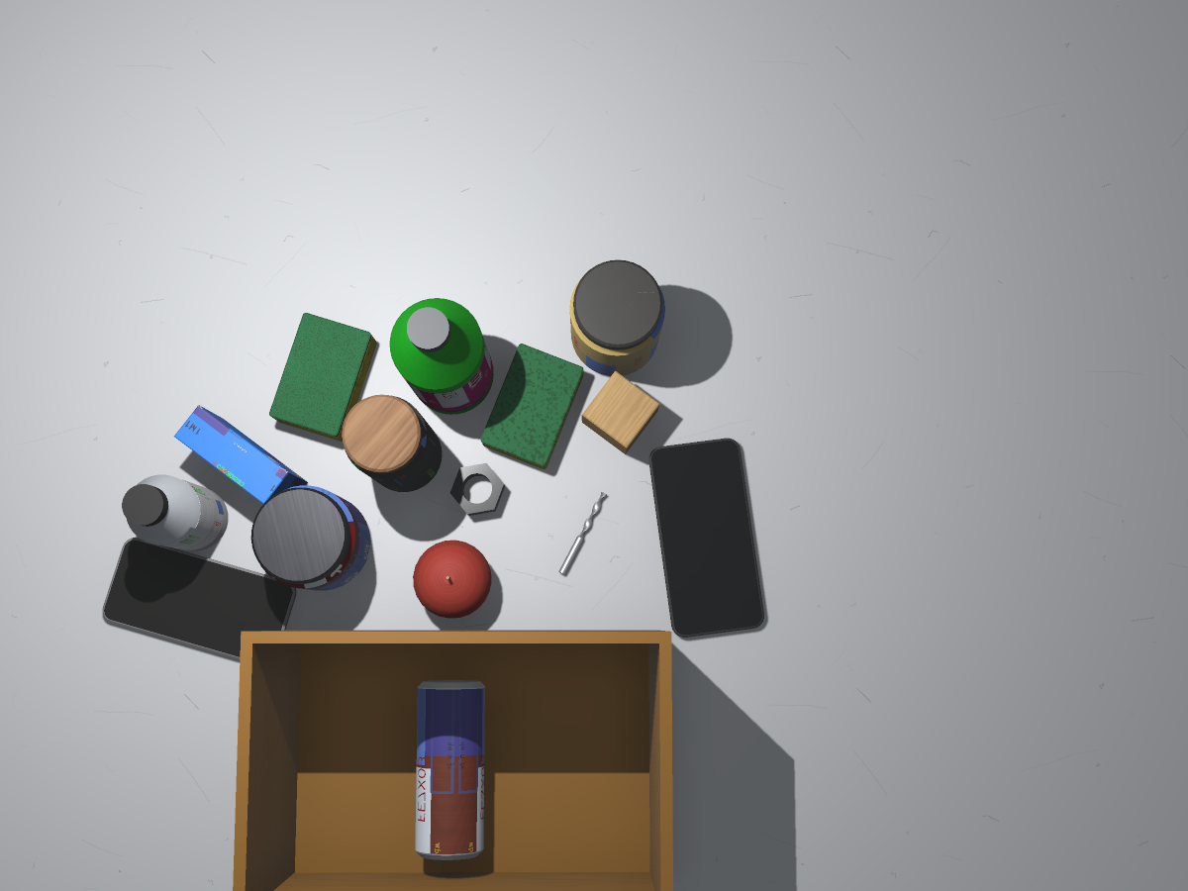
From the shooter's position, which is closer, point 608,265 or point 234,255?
point 608,265

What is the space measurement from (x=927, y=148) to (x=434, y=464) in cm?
49.9

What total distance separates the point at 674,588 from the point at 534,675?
5.29 inches

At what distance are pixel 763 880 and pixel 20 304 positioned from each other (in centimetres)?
77.6

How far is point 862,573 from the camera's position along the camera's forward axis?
3.796 ft

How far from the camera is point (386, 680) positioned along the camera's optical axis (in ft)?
3.74

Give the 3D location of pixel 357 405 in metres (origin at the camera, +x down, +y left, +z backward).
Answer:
(-0.029, 0.173, -1.031)

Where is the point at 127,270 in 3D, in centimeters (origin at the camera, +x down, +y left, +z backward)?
(-14.7, 39.3, -118.5)

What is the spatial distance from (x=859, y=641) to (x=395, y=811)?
40.0 cm

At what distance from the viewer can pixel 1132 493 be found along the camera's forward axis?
1.17 meters

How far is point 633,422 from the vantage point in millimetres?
1126

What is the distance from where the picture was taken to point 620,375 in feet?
3.71

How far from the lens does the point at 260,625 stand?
114.1cm

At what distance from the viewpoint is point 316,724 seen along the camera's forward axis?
113.6 cm

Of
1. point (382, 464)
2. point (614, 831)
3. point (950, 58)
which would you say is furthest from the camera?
point (950, 58)

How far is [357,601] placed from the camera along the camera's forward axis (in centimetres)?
115.2

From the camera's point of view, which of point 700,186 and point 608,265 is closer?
point 608,265
